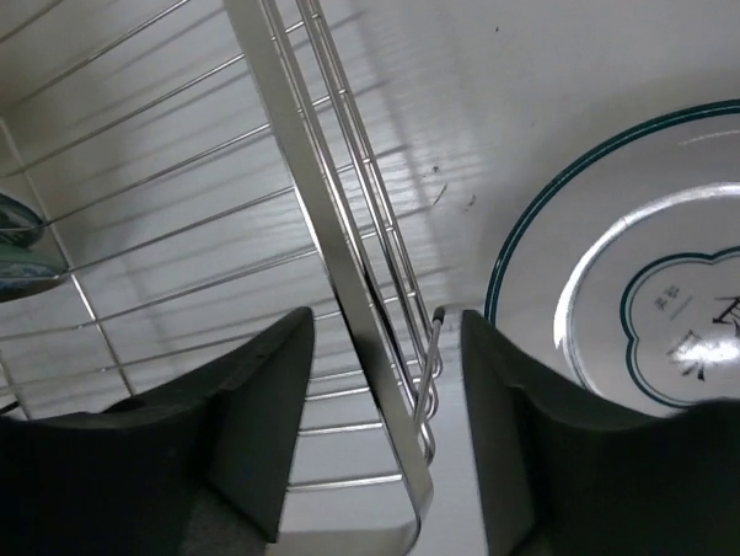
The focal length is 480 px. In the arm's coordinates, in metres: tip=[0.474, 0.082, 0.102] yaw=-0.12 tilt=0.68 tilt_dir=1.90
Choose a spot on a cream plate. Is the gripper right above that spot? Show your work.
Cream plate: pixel (637, 282)
Going straight down, the gripper lands at: (451, 253)
Gap right in the picture ≈ 0.079 m
Gap up in the picture ≈ -0.005 m
Picture right, in the arm's axes = (cos(yaw), sin(yaw)) = (cos(-0.12), sin(-0.12)) = (0.993, -0.120)
Picture up, in the arm's axes = (-sin(yaw), cos(yaw)) = (0.120, 0.993)
Move = gap right · picture right + gap up · picture up = 0.079 · (0.993, -0.120) + (-0.005) · (0.120, 0.993) = (0.078, -0.014) m
Goal = tip + move = (0.474, 0.082) + (0.078, -0.014) = (0.552, 0.068) m
Distance to move = √(0.078² + (-0.014)²) = 0.079 m
Lined up (within 0.02 m)? 0.079 ≥ 0.02, so no
